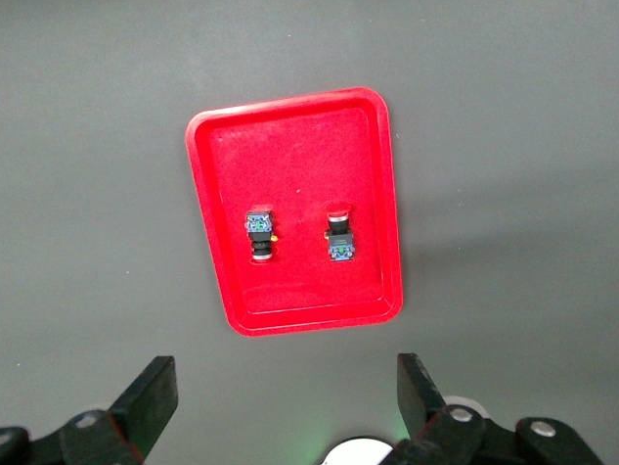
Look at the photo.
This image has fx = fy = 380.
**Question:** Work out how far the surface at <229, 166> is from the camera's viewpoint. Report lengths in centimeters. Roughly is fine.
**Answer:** 54 cm or so.

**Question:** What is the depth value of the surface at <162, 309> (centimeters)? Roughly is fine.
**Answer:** The depth is 61 cm.

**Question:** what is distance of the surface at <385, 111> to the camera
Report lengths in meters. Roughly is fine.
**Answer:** Somewhere near 0.48 m.

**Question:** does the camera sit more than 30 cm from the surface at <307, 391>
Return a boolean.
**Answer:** true

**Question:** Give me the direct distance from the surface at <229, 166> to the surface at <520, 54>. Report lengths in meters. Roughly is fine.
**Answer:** Estimated: 0.41 m.

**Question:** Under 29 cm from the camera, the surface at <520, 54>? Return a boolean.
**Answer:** false

